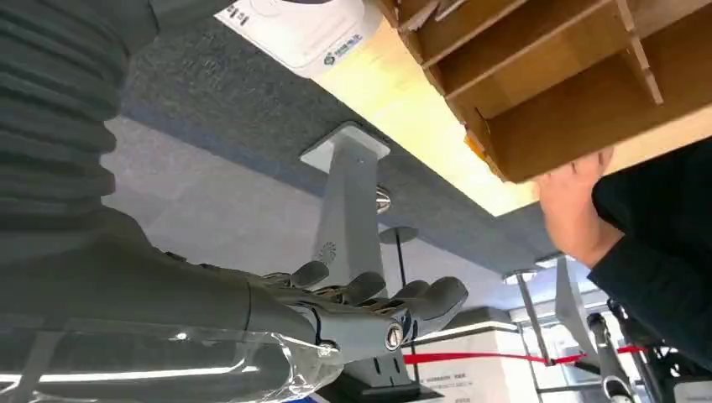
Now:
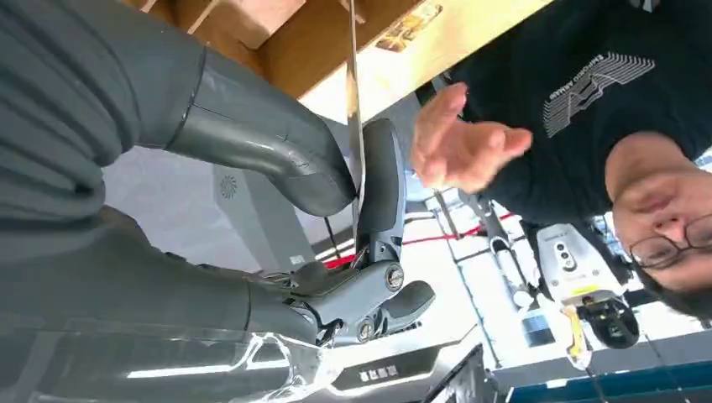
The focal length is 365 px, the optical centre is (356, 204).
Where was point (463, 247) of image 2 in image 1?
[550, 375]
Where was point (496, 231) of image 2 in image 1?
[613, 369]
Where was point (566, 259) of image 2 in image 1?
out of view
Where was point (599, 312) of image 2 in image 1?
out of view
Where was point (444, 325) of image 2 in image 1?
out of view
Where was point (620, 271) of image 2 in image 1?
out of view
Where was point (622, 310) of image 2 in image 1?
out of view
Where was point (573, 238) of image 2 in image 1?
out of view
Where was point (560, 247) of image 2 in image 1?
out of view
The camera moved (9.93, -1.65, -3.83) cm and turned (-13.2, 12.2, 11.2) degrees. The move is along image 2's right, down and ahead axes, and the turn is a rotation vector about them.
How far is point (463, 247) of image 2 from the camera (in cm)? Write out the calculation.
Same point in image 1: (550, 375)
Lens distortion: small
With the camera's turn undone = (550, 375) rotated by (13.2, -12.2, -11.2) degrees = (468, 244)
Parallax in x = 468 − 463 = 5 px, too small to triangulate
Estimated depth ≈ 630.8 cm
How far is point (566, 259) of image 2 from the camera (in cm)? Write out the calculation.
Same point in image 1: out of view, so can't triangulate
Estimated depth ≈ 167.2 cm
